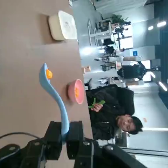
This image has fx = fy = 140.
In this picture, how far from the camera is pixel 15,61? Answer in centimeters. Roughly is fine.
About 38 cm.
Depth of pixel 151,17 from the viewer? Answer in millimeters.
About 7451 mm.
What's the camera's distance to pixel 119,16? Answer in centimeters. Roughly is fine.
About 782 cm.
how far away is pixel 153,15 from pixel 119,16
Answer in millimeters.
About 1687 mm.
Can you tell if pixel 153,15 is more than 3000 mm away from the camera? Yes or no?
Yes.
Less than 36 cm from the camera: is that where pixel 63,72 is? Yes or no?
No.
